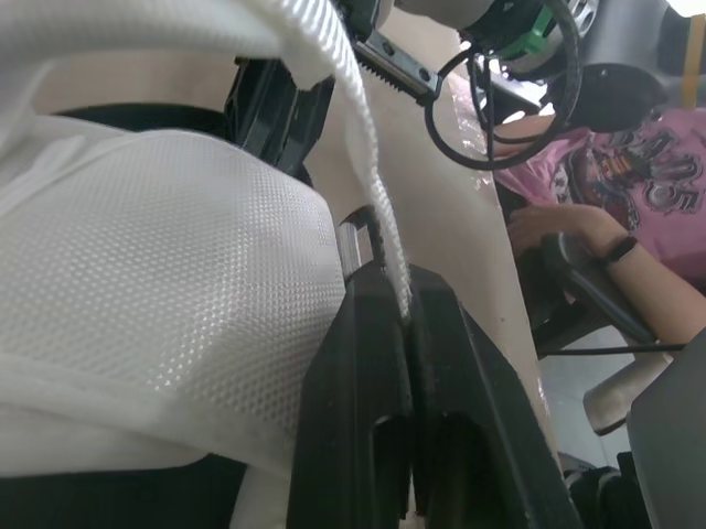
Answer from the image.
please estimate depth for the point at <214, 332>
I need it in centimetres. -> 7.1 centimetres
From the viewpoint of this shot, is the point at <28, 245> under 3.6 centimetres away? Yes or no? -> no
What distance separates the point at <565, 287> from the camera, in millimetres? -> 596 millimetres
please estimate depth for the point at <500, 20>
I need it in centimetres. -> 24.0 centimetres
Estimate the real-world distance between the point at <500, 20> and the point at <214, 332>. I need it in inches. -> 9.7 inches
